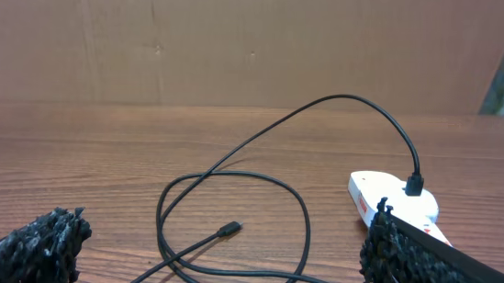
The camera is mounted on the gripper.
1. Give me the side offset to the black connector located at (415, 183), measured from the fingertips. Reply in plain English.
Taken left-right from the claw, the black connector located at (415, 183) is located 0.184 m to the right.
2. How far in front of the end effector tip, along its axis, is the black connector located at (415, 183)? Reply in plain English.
The black connector located at (415, 183) lies ahead of the gripper tips, along the gripper axis, by 0.165 m.
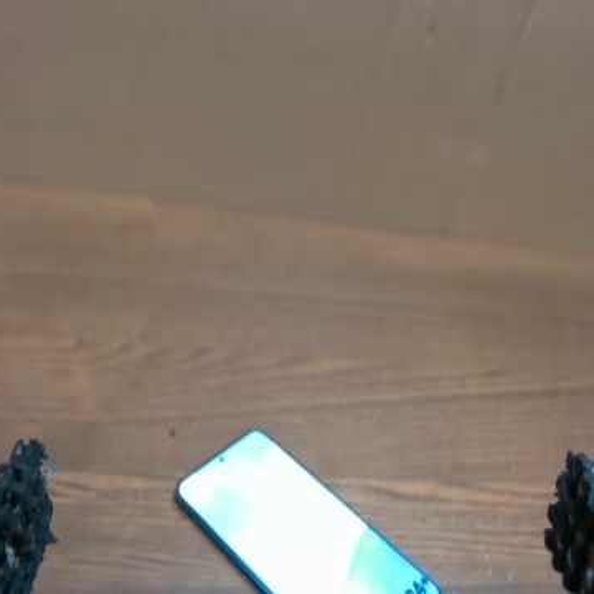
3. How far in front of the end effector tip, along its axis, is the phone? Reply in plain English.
The phone lies ahead of the gripper tips, along the gripper axis, by 0.147 m.
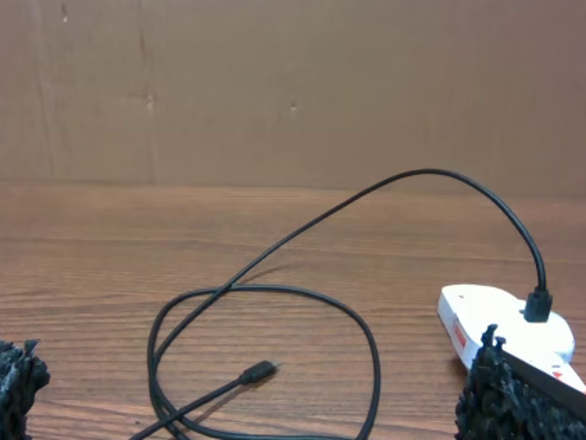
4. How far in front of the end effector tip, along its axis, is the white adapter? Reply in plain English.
The white adapter lies ahead of the gripper tips, along the gripper axis, by 0.199 m.
